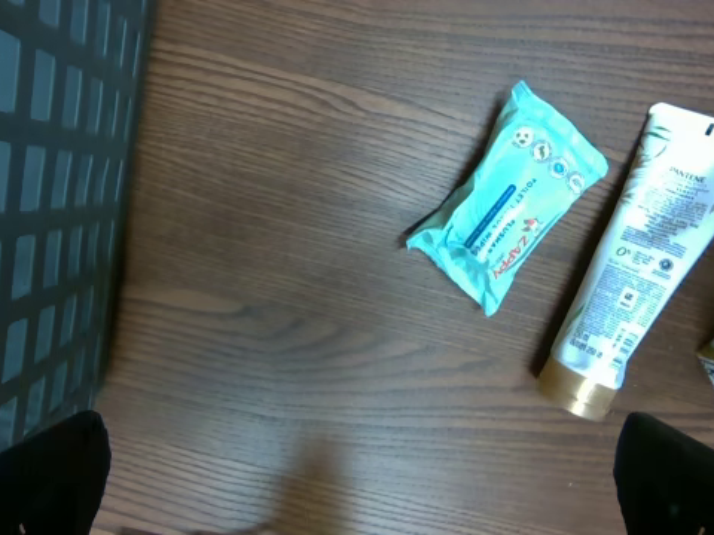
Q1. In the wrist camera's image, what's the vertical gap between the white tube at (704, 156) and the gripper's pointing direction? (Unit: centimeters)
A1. 0.2 centimetres up

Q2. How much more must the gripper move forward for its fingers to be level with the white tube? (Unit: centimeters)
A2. 23.8 centimetres

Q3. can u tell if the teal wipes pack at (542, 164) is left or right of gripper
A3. Right

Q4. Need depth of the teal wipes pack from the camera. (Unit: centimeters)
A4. 30.4 centimetres

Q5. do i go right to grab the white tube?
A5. Yep

